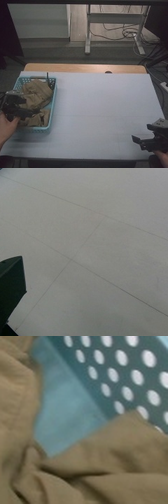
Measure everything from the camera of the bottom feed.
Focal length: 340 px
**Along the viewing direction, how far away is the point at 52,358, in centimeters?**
About 25.0 cm.

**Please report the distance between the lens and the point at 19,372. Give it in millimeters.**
It's roughly 162 mm from the lens.

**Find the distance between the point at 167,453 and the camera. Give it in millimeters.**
It's roughly 157 mm from the lens.

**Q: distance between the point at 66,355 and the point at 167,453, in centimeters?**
About 11.8 cm, straight-line.

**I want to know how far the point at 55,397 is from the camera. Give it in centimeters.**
The depth is 23.5 cm.

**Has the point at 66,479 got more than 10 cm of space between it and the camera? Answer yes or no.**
yes

